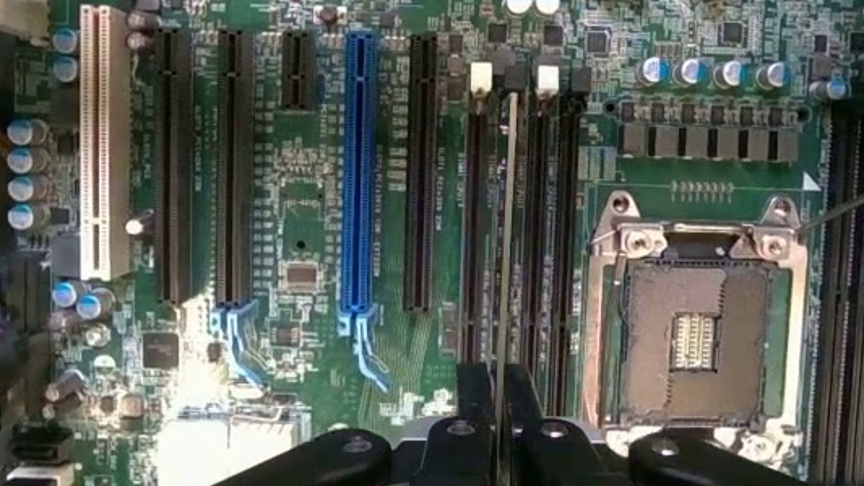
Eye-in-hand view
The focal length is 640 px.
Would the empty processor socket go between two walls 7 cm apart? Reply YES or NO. YES
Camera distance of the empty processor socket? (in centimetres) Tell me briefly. 21.8 cm, roughly.
